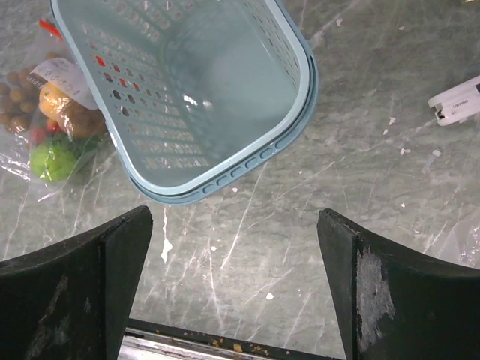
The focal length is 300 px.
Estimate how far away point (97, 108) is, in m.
0.444
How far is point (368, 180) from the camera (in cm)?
37.9
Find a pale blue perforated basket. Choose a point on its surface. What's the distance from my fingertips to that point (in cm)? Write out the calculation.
Where the fingertips would meet: pixel (239, 211), depth ≈ 14.9 cm
Pale blue perforated basket: pixel (296, 112), depth ≈ 23.1 cm
Ahead = object depth - fingertip depth = 23.1 - 14.9 = 8.2 cm
Right of the fingertips ≈ 4.3 cm
Down from the fingertips ≈ -6.8 cm
Distance = √(ahead² + right² + down²) = √(8.2² + 4.3² + (-6.8)²) = 11.5 cm
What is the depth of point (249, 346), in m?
0.438
